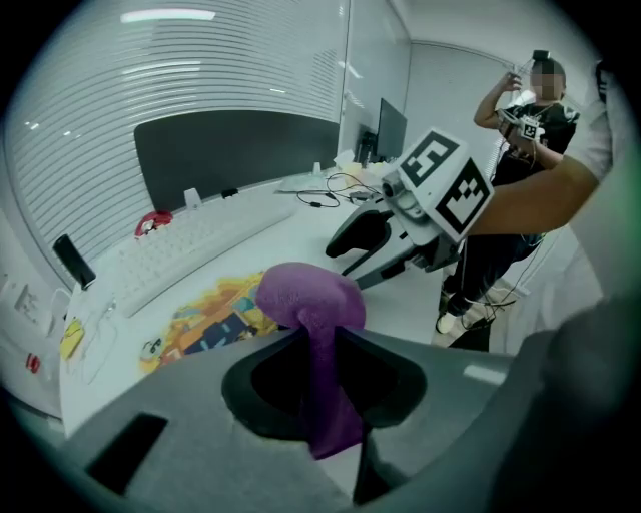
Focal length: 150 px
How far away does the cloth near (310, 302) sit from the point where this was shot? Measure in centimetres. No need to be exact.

~10 centimetres

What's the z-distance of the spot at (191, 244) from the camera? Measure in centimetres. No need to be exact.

~19 centimetres

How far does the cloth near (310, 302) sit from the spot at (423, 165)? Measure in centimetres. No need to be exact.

~15 centimetres

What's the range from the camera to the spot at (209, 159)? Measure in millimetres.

~321 millimetres

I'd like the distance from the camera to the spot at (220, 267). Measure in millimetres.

~201 millimetres

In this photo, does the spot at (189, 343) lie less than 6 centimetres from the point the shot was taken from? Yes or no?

No

